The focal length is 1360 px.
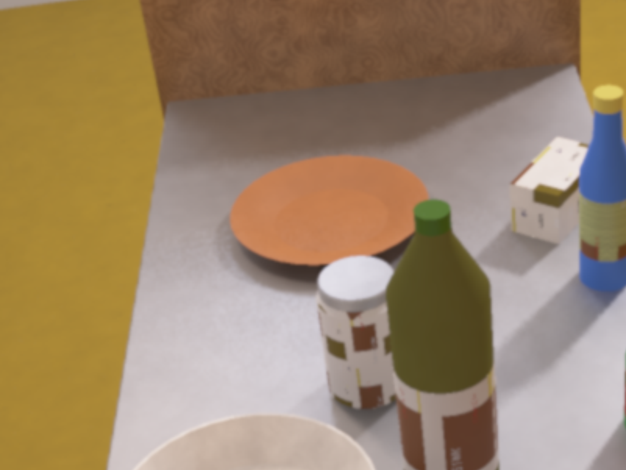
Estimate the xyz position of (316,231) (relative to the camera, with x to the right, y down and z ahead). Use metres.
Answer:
(0.004, -0.004, 1.633)

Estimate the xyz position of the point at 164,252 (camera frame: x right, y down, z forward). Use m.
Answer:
(-0.177, 0.021, 1.641)

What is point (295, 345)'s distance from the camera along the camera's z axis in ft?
4.790

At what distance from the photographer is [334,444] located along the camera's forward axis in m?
1.272

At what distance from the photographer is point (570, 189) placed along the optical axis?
154.6cm

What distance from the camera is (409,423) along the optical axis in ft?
3.835

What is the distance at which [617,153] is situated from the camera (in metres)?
1.392

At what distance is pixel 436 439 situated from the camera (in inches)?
45.68

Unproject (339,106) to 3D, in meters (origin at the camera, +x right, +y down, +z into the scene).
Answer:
(0.037, -0.178, 1.897)

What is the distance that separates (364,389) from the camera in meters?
1.339

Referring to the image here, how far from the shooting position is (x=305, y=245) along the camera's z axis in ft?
5.284

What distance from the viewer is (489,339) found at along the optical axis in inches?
44.43
